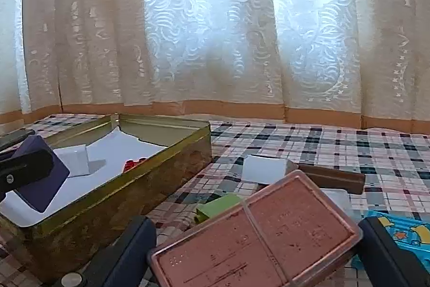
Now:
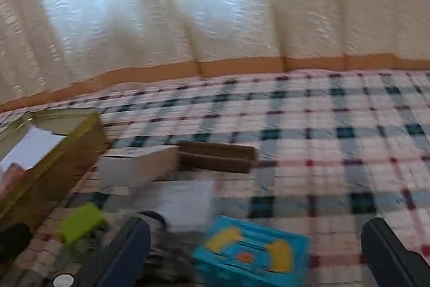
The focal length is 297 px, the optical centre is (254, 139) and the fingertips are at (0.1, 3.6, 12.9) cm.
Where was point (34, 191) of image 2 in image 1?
[151, 178]
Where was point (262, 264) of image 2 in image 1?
[413, 239]
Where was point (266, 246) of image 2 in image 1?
[412, 228]
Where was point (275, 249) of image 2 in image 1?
[420, 230]
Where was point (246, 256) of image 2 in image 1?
[400, 234]
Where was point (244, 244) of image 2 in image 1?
[395, 227]
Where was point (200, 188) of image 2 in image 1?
[334, 194]
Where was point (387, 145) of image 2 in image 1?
out of view
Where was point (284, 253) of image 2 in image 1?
[427, 233]
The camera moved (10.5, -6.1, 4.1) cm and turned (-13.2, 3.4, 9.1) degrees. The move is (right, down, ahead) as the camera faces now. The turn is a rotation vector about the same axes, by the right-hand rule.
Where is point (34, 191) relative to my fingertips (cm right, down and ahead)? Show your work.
In image 1: (151, 178)
Lens distortion: too large to triangulate
Depth ≈ 23.3 cm
Right of the camera ≈ -22.1 cm
Down from the camera ≈ 5.3 cm
Offset = (right, down, depth) − fingertips = (-22.1, 5.3, 23.3) − (0.1, 3.6, 12.9) = (-22.2, 1.7, 10.4) cm
Would the fingertips close on that exact spot? no
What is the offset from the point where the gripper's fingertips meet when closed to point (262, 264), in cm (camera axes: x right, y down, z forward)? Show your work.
In image 1: (413, 239)
Lens distortion: too large to triangulate
Depth ≈ 15.8 cm
Right of the camera ≈ 0.4 cm
Down from the camera ≈ 7.1 cm
Offset = (right, down, depth) − fingertips = (0.4, 7.1, 15.8) − (0.1, 3.6, 12.9) = (0.3, 3.5, 2.9) cm
Would the fingertips close on that exact spot? no
